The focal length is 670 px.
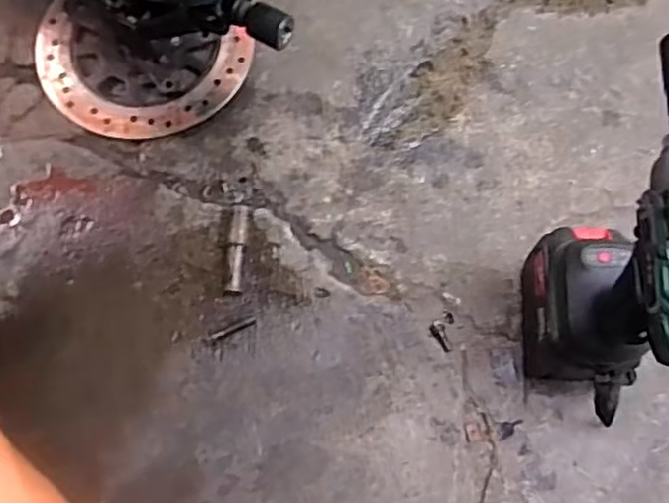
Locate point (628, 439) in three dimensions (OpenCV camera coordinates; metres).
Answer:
(0.255, 0.162, 0.558)

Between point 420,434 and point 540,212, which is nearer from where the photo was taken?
point 420,434

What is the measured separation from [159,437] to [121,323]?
10.5 centimetres

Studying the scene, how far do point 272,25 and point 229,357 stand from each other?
0.281 meters

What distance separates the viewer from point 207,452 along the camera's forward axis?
1.903 ft

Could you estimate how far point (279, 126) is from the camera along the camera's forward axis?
67.4 cm

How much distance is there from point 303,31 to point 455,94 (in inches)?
6.64

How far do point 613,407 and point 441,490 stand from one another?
0.549 feet

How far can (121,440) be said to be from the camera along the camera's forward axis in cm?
58.4

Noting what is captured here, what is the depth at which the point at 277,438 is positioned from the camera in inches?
22.87

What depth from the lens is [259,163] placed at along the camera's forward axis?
66.4 centimetres

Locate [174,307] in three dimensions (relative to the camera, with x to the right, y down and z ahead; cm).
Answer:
(-13.9, 5.0, 61.6)

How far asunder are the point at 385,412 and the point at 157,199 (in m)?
0.290

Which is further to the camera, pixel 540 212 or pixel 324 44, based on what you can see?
pixel 324 44

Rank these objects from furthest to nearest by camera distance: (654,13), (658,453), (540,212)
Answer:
(654,13) → (540,212) → (658,453)

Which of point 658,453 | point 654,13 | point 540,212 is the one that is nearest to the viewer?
point 658,453

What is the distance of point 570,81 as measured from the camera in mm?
673

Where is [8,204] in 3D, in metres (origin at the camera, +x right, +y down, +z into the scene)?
(-0.300, -0.043, 0.661)

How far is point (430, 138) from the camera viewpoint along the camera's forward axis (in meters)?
0.669

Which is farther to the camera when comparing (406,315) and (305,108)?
(305,108)

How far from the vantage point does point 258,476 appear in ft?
1.879

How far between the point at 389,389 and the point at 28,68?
0.477m

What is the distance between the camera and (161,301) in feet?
2.030
